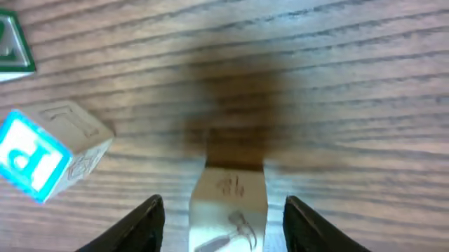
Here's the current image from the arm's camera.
Give me the side offset to the cream block near (x=229, y=209), measured from the fingertips. Report lengths in cm. Tell me briefly.
=> Roughly 0.3 centimetres right for the cream block near (x=229, y=209).
How far does the camera sit from the cream block near (x=229, y=209) (cm)? Tell me briefly.
=> It's roughly 8.5 centimetres from the lens.
